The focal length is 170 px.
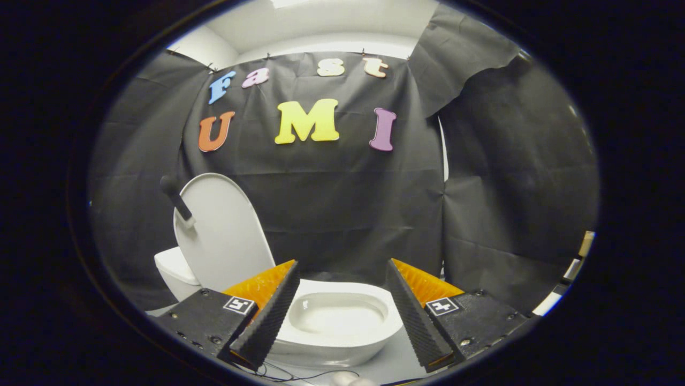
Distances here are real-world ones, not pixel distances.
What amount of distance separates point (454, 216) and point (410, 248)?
37.8 cm

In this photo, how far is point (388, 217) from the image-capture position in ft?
3.51

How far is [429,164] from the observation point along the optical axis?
94.7cm

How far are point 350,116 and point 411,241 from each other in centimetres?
98.3

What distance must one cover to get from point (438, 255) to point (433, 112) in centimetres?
104.1

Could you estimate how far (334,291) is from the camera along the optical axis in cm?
51.3

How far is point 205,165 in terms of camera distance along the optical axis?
85.0 centimetres

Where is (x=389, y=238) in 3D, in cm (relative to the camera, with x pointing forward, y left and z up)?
(107.7, -27.4, -32.5)

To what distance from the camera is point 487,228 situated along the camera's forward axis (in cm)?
61.3

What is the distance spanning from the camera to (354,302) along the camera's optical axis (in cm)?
50.5

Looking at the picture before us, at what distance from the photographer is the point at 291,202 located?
1.00m

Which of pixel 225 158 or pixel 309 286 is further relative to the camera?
pixel 225 158

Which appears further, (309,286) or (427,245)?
(427,245)

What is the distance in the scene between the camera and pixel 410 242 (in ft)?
3.41

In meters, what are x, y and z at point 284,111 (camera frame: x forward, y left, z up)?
(0.889, 0.387, 0.589)

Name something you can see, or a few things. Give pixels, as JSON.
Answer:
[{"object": "white tank", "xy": [172, 267]}, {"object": "dark handle", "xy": [176, 199]}, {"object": "white toilet", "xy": [343, 337]}]

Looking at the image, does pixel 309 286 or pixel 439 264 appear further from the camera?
pixel 439 264

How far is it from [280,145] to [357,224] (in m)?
0.73
